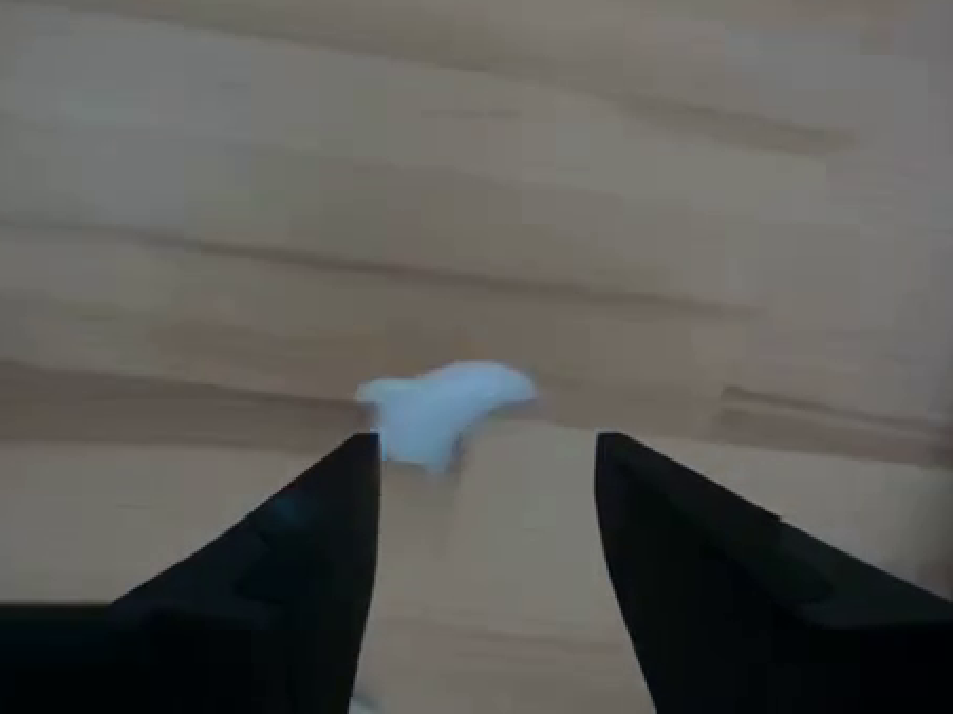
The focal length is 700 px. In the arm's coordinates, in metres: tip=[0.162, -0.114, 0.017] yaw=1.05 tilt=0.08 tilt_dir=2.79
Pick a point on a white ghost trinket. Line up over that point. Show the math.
White ghost trinket: at (446, 406)
Spot straight below the gripper: (478, 390)
Gap right in the picture ≈ -0.007 m
Gap up in the picture ≈ -0.003 m
Picture right, in the arm's axes = (cos(yaw), sin(yaw)) = (cos(1.05), sin(1.05)) = (0.498, 0.867)
Picture up, in the arm's axes = (-sin(yaw), cos(yaw)) = (-0.867, 0.498)
Move = gap right · picture right + gap up · picture up = -0.007 · (0.498, 0.867) + (-0.003) · (-0.867, 0.498) = (-0.001, -0.008) m
Goal = tip + move = (0.162, -0.114) + (-0.001, -0.008) = (0.161, -0.122) m
Distance to move = √((-0.001)² + (-0.008)²) = 0.008 m
Lined up before the move (within 0.02 m)? 0.008 < 0.02, so yes
